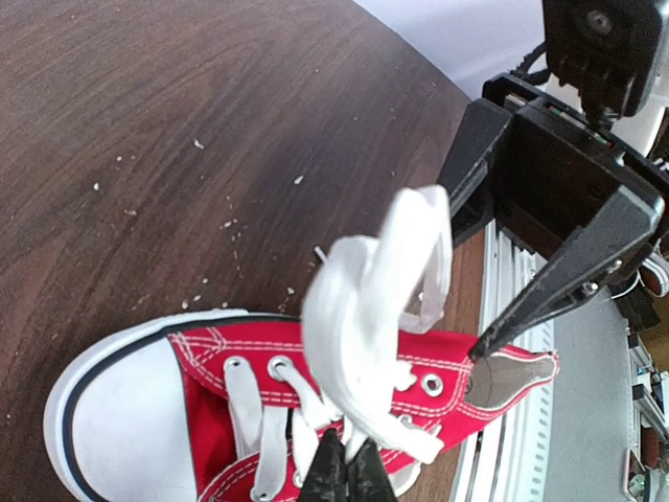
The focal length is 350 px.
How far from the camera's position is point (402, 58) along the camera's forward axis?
404 millimetres

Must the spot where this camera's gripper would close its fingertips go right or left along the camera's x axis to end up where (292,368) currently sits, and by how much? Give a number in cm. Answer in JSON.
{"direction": "left", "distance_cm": 2.0}

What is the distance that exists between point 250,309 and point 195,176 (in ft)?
0.266

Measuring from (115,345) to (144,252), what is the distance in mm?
65

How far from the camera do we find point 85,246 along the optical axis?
0.135 metres

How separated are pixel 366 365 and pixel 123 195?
0.517 ft

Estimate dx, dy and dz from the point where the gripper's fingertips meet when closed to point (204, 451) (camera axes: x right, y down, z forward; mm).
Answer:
(-47, 9, 6)

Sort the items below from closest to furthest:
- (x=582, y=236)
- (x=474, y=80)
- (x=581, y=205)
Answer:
(x=582, y=236), (x=581, y=205), (x=474, y=80)

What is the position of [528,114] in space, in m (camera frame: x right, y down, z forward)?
(0.074, -0.059, 0.119)

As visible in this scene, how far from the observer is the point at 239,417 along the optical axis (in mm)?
107

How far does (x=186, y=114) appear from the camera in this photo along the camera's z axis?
193 millimetres

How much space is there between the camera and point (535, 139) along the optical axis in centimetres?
12.0

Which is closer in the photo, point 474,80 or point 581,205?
point 581,205

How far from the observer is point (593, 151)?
0.345 feet

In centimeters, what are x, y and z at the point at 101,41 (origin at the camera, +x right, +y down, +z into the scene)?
(-16.9, -15.4, 17.3)

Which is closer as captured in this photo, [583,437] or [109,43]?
[109,43]

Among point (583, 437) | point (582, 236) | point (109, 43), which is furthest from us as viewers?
point (583, 437)

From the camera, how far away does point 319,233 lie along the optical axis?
21.6 centimetres

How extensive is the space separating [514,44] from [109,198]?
22.67 inches

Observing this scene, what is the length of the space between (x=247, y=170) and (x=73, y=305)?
12.5cm

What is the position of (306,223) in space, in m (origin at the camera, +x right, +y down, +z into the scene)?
(-0.022, -0.024, 0.214)

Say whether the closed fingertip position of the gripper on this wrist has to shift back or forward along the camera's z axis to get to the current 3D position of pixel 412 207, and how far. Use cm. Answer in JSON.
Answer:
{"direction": "back", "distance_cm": 2.9}

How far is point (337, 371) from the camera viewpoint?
6.0 cm

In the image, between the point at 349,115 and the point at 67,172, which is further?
the point at 349,115

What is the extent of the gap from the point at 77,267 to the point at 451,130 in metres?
0.392

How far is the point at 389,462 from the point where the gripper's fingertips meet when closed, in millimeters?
49

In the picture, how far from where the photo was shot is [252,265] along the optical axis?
18.3cm
